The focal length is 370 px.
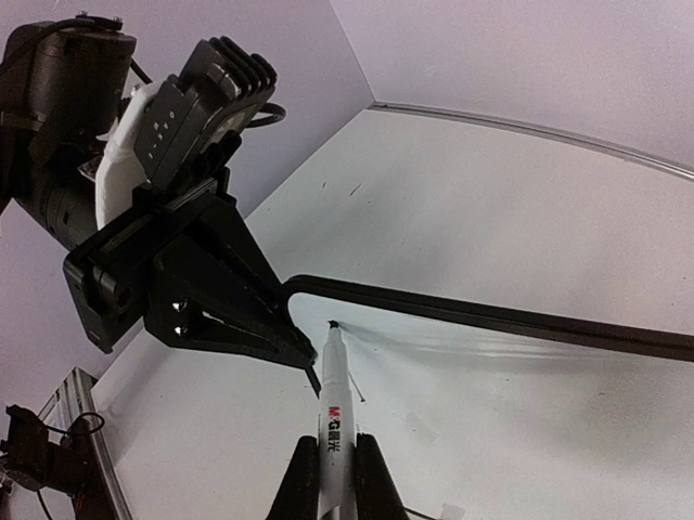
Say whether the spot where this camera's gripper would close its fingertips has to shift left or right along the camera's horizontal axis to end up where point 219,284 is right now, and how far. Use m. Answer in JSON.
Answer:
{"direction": "left", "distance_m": 0.051}

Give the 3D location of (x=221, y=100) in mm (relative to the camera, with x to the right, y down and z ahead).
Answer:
(-33, -45, 94)

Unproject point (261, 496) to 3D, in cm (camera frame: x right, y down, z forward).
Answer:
(-7.3, 22.0, 29.7)

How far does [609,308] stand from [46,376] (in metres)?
0.770

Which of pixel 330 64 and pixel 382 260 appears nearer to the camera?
pixel 382 260

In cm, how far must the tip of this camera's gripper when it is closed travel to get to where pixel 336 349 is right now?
3.8

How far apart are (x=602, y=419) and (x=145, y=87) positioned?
34.1 centimetres

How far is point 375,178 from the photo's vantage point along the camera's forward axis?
1.715 ft

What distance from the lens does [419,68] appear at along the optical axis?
561mm

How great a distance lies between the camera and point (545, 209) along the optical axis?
0.366m

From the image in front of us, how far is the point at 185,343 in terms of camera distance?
0.172 m

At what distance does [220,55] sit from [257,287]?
98mm

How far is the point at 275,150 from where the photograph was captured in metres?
0.618

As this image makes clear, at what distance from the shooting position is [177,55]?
1.478ft

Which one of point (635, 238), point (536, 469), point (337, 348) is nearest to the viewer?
point (337, 348)

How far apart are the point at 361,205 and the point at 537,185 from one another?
0.229 meters

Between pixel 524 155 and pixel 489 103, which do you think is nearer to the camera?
pixel 524 155

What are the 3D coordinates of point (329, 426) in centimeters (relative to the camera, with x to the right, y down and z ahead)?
(-0.3, 4.4, 9.3)

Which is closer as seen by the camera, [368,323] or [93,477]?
[368,323]

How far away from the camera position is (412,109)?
633 millimetres

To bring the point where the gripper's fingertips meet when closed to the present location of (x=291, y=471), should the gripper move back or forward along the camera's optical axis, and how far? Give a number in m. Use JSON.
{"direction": "back", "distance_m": 0.020}

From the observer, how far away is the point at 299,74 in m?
0.589

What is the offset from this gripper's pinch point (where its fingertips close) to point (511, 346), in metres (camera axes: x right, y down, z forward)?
(0.048, -0.027, 0.005)

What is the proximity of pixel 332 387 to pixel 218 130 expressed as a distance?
0.086 meters

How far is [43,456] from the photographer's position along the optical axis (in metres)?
0.304

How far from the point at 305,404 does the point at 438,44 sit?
1.729ft

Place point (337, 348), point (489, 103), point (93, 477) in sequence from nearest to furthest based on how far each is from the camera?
point (337, 348)
point (93, 477)
point (489, 103)
